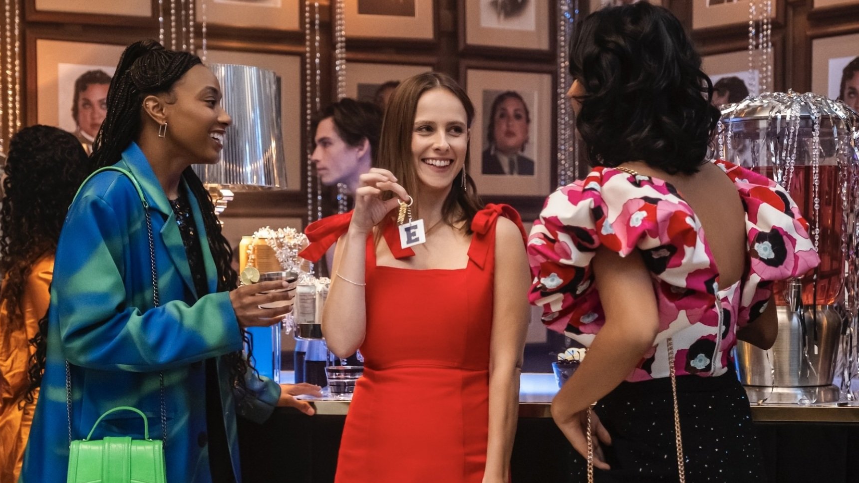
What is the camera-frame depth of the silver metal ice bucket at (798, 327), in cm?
248.2
